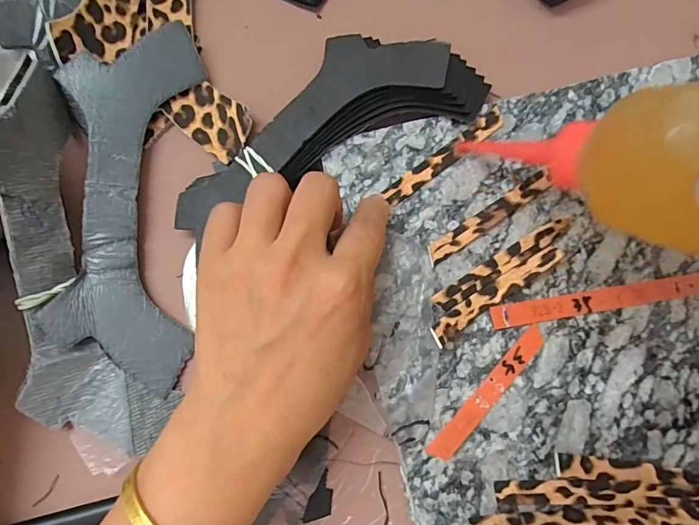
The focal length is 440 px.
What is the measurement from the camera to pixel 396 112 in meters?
0.254

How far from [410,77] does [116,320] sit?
0.212 metres

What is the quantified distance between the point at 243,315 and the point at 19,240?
0.132 metres

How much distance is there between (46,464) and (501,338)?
0.250m

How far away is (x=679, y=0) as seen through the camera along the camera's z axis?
29.6 cm

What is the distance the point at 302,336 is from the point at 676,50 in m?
0.312

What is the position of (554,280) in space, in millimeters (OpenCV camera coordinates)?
(113, 10, 242)

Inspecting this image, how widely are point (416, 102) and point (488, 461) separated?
0.200 metres

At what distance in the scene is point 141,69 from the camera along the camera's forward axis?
25.4 centimetres

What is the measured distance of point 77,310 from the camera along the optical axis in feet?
0.756

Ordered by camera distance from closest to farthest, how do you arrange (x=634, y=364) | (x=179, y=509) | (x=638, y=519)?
(x=179, y=509)
(x=638, y=519)
(x=634, y=364)

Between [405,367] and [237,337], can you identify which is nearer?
[237,337]

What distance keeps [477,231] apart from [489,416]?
99mm

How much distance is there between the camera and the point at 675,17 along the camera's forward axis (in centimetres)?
29.5

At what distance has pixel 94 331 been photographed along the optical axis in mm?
232

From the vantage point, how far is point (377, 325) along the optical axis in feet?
0.767

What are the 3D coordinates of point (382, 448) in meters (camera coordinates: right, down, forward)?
(0.018, 0.102, 0.240)

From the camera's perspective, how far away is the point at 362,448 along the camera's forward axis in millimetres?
239

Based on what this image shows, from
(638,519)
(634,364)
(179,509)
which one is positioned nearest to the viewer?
(179,509)

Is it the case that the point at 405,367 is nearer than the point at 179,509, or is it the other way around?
the point at 179,509

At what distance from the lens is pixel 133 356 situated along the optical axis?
0.236 metres

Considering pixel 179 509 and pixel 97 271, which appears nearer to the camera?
pixel 179 509

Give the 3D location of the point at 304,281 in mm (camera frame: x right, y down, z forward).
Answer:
(-18, 8, 171)
